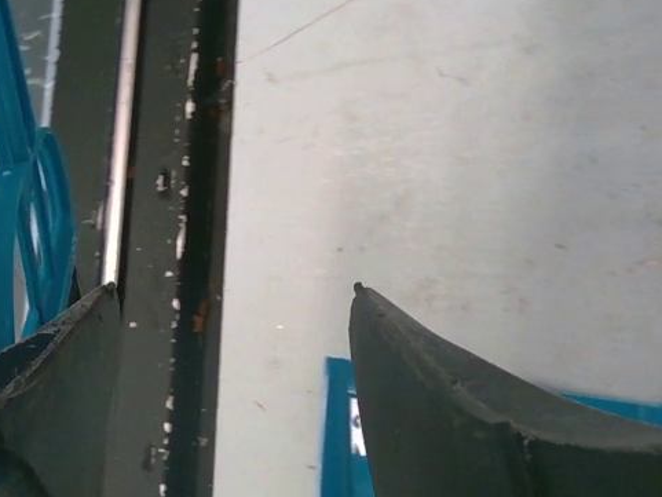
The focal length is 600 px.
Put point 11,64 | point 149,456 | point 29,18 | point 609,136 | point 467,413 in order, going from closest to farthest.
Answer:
1. point 467,413
2. point 11,64
3. point 609,136
4. point 149,456
5. point 29,18

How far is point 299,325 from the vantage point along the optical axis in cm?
29.3

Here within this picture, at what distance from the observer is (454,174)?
26.9cm

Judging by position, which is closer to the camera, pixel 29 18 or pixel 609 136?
pixel 609 136

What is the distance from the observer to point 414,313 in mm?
271

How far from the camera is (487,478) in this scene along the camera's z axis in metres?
0.072

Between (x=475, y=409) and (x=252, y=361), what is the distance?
228mm

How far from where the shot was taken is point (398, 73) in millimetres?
284

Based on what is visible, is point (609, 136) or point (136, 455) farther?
point (136, 455)

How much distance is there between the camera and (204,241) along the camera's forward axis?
0.325 m

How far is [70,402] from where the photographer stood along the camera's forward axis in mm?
99

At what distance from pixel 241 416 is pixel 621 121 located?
0.701 feet

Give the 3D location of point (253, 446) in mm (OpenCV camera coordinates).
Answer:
(-39, 99, 297)

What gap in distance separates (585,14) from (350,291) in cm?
15.1

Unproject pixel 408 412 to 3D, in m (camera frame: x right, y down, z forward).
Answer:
(0.012, 0.027, 0.102)

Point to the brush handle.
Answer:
(3,123)

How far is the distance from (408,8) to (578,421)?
24.2cm

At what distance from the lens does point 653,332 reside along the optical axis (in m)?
0.235
